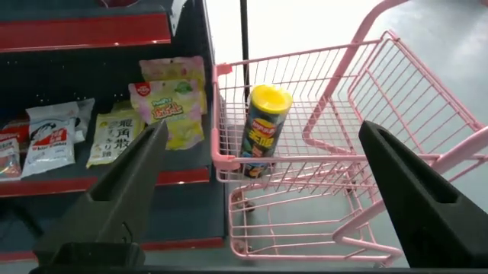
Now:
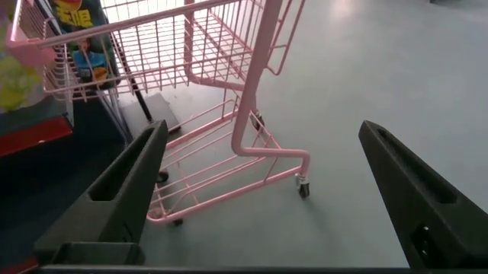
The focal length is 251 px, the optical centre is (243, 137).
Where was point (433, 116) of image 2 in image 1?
out of view
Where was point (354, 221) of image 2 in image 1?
out of view
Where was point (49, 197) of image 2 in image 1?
[162, 198]
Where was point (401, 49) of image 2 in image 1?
out of view
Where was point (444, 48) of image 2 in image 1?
out of view
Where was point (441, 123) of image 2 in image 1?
out of view
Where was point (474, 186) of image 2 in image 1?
out of view
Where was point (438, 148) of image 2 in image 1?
out of view
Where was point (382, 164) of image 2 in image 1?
on the gripper
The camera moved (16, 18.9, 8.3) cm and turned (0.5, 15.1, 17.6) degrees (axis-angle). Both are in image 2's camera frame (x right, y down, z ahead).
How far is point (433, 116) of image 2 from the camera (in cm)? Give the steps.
Same point in image 1: out of view, so can't triangulate
Estimated depth ≈ 126.8 cm
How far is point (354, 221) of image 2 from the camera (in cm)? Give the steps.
Same point in image 1: out of view, so can't triangulate
Estimated depth ≈ 90.2 cm
